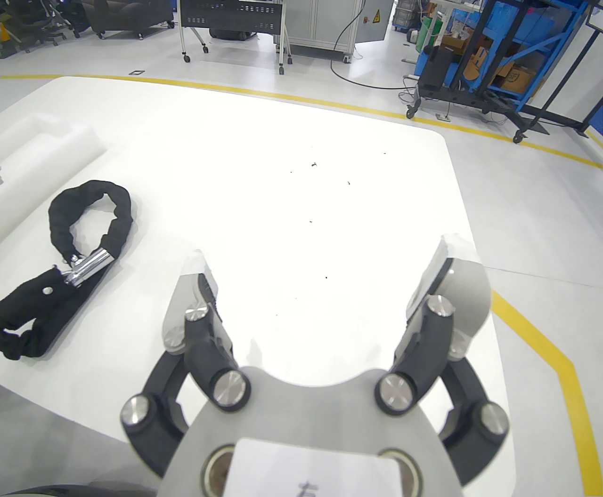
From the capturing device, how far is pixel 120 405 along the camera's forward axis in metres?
0.189

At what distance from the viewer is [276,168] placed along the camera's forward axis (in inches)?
14.93

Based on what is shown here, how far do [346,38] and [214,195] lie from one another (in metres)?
3.522

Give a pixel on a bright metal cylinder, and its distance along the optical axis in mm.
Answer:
[87, 267], 226 mm

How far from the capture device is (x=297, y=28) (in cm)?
266.4

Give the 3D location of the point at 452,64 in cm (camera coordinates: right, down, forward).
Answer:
(135.0, -162.1, 190.9)

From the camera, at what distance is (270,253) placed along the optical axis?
289 millimetres

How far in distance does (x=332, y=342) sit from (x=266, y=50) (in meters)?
3.835

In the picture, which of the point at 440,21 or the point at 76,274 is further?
the point at 440,21

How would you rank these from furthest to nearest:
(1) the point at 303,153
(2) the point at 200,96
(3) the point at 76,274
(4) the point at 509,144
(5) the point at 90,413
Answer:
(4) the point at 509,144
(2) the point at 200,96
(1) the point at 303,153
(3) the point at 76,274
(5) the point at 90,413

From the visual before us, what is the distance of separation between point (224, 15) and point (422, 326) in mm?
3384

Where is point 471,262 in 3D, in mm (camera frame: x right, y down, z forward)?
(59, 7, 77)

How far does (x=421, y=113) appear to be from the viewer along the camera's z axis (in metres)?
2.005

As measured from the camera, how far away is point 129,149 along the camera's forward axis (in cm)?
37.8

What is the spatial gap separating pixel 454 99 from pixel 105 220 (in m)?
2.621

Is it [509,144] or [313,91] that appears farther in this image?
[313,91]

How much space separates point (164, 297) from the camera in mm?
247

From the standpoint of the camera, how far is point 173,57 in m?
2.514
